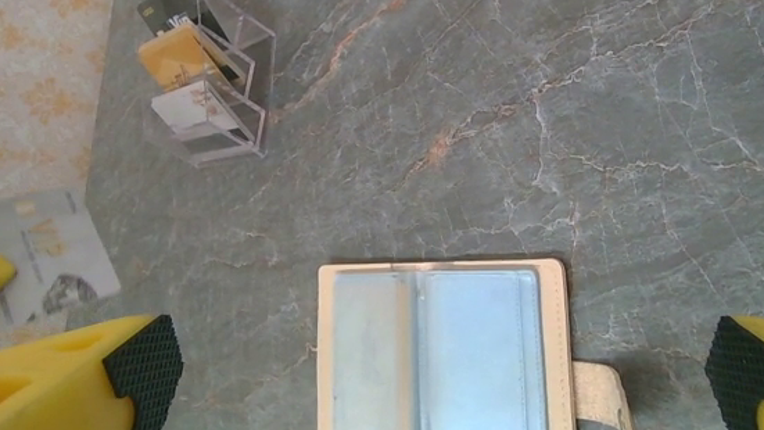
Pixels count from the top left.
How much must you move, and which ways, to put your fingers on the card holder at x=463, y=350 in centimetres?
Travel 1.0 centimeters right, 12.4 centimeters down and 11.2 centimeters forward.
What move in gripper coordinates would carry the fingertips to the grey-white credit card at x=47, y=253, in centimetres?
The hand-frame displacement from the fingertips to the grey-white credit card at x=47, y=253 is 21.9 centimeters left, 11.6 centimeters down and 17.1 centimeters forward.
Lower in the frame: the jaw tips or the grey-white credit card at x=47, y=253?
The jaw tips are lower in the frame.
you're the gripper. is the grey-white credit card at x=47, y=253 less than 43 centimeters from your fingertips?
Yes.
